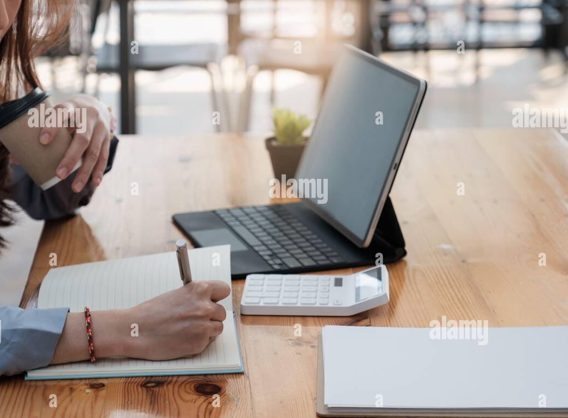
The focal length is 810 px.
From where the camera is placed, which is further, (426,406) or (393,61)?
(393,61)

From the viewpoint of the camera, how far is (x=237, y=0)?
331cm

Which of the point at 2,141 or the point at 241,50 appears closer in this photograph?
the point at 2,141

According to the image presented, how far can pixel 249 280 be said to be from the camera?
3.37ft

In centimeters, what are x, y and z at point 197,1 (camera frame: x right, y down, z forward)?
(-55, -133, 520)

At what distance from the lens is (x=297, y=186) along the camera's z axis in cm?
134

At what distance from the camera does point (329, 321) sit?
37.7 inches

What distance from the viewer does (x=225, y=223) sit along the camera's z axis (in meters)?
1.24

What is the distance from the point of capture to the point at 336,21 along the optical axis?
4.91 metres

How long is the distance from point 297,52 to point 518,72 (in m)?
2.10

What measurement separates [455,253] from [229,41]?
331 cm

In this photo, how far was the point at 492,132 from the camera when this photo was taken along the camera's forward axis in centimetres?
167

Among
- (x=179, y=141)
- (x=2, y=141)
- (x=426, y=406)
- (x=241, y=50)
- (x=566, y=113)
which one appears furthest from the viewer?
(x=566, y=113)

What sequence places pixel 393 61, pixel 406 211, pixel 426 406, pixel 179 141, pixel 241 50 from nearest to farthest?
1. pixel 426 406
2. pixel 406 211
3. pixel 179 141
4. pixel 241 50
5. pixel 393 61

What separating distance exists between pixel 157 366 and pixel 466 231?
0.56 m

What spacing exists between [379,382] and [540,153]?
87 centimetres

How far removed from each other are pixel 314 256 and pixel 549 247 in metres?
0.34

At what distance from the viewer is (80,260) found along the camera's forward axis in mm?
1146

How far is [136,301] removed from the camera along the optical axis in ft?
3.22

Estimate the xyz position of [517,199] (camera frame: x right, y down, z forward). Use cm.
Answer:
(39, -2, 133)

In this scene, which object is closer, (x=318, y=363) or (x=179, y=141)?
(x=318, y=363)

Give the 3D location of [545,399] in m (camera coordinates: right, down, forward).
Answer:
(0.25, 0.18, 0.77)

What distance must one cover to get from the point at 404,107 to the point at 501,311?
0.30 metres
